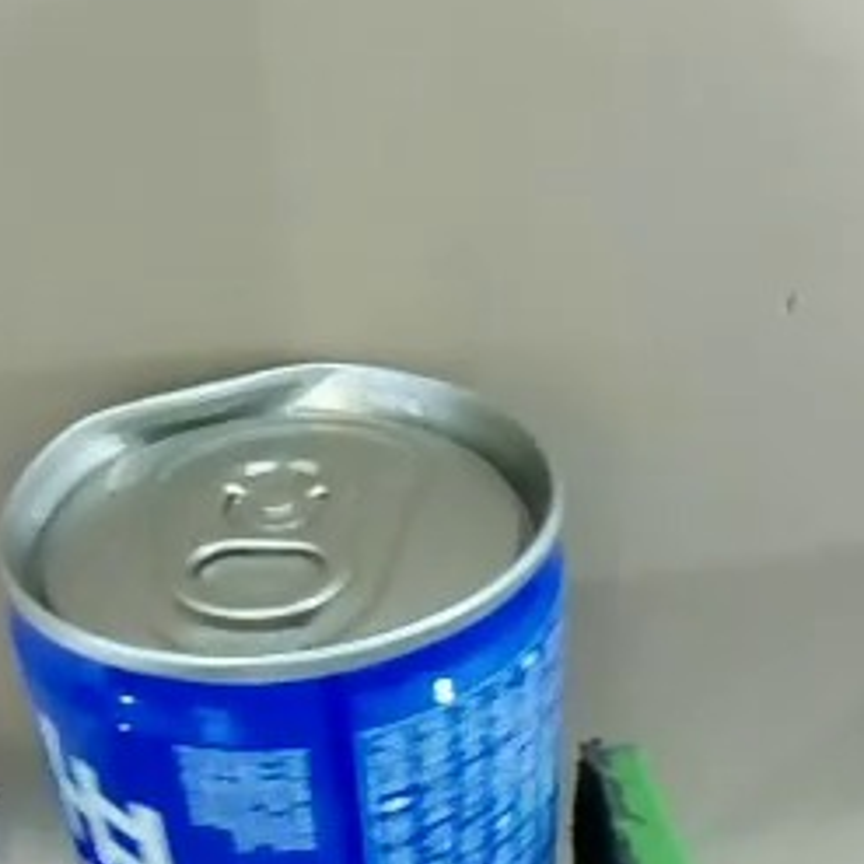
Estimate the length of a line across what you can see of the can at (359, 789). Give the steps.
Actual size: about 4.8 cm
Endpoints: (65, 800), (558, 783)
Apparent size = sqrt((558 - 65)^2 + (800 - 783)^2) = 493 px
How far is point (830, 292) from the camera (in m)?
0.14
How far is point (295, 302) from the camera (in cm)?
13.5
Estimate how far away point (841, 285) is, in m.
0.14
